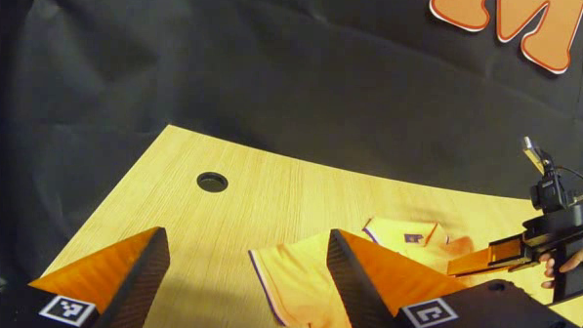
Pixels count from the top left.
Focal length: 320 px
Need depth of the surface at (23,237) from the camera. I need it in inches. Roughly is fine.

23 in.

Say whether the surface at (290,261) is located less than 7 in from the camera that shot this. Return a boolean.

False

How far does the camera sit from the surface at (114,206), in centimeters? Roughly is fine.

41 cm.

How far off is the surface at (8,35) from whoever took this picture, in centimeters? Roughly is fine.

36 cm.

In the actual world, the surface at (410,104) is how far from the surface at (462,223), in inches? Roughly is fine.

13 in.

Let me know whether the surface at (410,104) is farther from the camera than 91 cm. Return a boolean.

False

